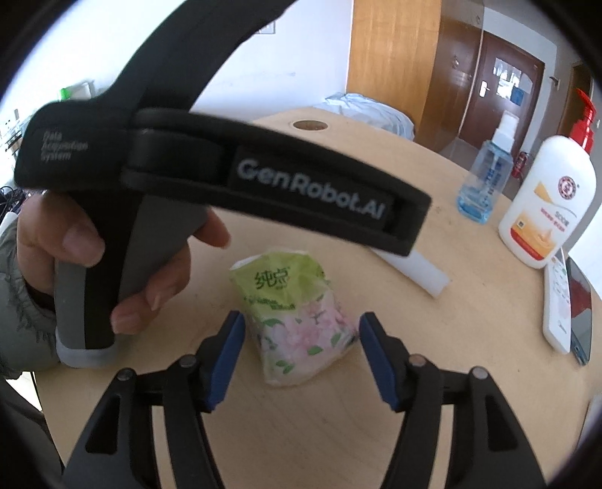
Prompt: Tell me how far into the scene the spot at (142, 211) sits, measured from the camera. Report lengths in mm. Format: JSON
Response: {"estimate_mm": 64}

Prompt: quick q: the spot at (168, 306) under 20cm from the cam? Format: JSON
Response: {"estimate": true}

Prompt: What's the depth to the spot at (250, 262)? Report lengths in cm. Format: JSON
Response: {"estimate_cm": 12.4}

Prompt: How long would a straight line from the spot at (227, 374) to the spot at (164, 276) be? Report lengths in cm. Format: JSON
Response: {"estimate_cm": 5.1}

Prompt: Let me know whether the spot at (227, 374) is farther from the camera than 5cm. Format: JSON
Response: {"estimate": true}

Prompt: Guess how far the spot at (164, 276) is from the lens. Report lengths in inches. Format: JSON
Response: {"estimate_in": 3.5}

